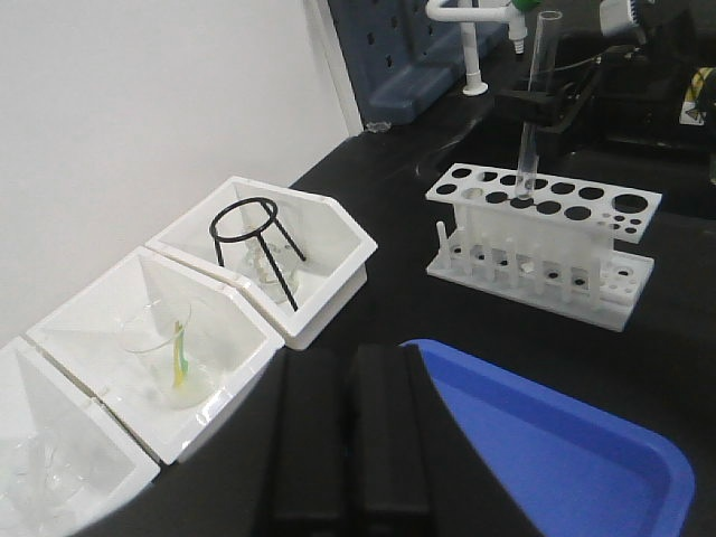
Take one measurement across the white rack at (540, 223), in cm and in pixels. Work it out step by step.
Actual size ≈ 13.7 cm
Edges: (526, 303), (549, 176)
Apparent size = sqrt((549 - 526)^2 + (303 - 176)^2) = 129 px
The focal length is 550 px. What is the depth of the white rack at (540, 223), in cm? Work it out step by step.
Distance from the camera = focal length * actual size / apparent size = 550 * 13.7 / 129 = 58.4 cm
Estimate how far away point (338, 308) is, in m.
0.65
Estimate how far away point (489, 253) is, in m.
0.60
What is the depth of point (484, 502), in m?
0.07
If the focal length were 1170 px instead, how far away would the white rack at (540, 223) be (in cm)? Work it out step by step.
Distance from the camera = focal length * actual size / apparent size = 1170 * 13.7 / 129 = 124.3 cm
